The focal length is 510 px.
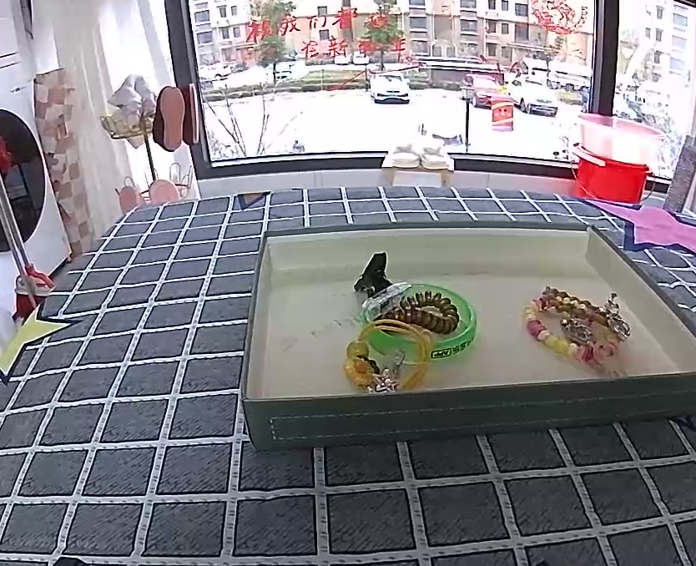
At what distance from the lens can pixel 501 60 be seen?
77.60 inches

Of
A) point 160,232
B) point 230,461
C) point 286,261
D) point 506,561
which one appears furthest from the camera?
point 160,232

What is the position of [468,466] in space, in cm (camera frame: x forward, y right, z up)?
(23.8, 6.1, -8.8)

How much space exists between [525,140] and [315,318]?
2.068 meters

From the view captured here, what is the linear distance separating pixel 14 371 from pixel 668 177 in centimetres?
247.1

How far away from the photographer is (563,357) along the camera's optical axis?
0.310m

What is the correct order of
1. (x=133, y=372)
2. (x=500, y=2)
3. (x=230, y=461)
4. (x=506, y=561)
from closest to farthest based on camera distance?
(x=506, y=561)
(x=230, y=461)
(x=133, y=372)
(x=500, y=2)

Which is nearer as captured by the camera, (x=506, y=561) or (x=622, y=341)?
(x=506, y=561)

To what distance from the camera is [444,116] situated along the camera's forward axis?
2.109 metres

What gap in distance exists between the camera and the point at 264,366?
12.05 inches

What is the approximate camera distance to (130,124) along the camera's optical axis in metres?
1.760

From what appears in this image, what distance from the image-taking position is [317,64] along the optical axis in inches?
79.58

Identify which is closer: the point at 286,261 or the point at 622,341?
the point at 622,341

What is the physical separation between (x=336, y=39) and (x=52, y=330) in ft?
6.288

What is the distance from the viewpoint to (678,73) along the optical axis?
1.854m

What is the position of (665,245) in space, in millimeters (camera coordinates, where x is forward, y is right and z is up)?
(494, 348, 62)

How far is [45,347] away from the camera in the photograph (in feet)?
1.150

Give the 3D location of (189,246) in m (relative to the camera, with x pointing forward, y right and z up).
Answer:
(0.487, -0.152, 0.040)

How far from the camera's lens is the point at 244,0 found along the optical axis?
1.875m

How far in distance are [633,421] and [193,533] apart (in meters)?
0.250

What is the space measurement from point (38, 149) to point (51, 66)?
1.361 feet

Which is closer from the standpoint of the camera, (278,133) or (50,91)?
(50,91)

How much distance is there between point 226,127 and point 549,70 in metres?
1.393
